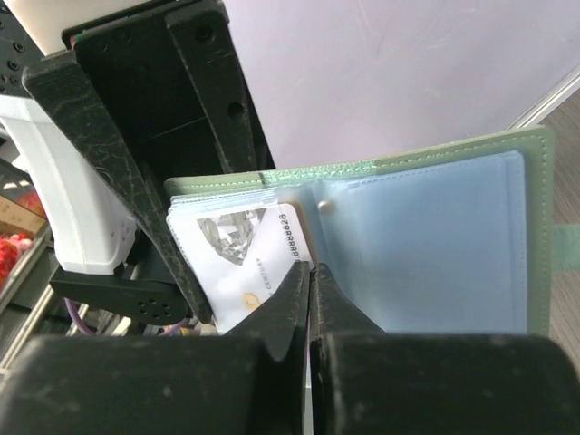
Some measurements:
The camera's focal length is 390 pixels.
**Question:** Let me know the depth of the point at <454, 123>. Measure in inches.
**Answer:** 24.8 in

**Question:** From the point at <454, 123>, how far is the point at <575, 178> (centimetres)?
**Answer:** 23.3 cm

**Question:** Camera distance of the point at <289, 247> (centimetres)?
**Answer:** 14.7 cm

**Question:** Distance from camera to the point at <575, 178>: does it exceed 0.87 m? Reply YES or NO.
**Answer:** NO

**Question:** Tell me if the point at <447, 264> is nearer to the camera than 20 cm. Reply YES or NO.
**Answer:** YES

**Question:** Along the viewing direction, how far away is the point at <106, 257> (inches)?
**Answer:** 14.5 in

